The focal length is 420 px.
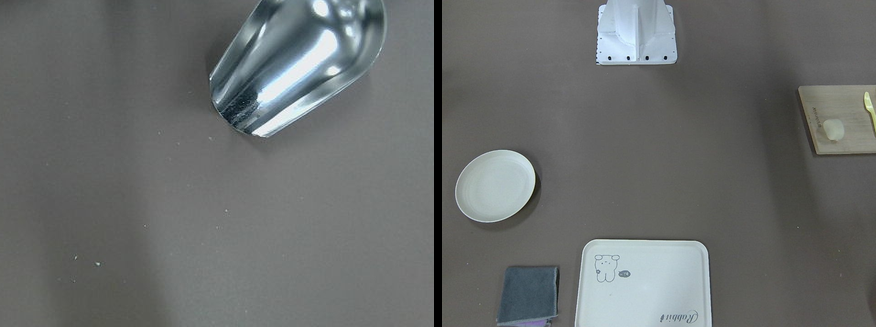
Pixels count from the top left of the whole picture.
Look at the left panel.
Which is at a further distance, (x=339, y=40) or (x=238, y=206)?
(x=238, y=206)

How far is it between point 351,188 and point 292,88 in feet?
0.331

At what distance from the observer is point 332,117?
36.5 cm

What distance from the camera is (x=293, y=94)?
34.0 centimetres

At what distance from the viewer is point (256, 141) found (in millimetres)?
362

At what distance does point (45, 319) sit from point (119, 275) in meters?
0.074

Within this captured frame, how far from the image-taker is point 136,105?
356 millimetres

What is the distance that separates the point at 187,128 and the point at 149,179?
0.055m

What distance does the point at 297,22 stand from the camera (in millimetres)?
335

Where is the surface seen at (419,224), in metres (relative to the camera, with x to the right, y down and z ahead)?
(0.172, 0.052, 0.372)

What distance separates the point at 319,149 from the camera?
0.365 m

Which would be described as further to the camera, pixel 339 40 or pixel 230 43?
pixel 230 43

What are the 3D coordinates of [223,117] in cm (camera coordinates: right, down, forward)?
(0.6, -3.8, 35.4)

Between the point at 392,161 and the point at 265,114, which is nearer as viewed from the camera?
the point at 265,114

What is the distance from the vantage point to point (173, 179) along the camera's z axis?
360 millimetres

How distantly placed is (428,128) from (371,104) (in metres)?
0.052

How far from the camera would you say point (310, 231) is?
36.7 cm

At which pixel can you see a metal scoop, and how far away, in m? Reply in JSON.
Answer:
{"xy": [300, 45], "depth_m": 0.337}
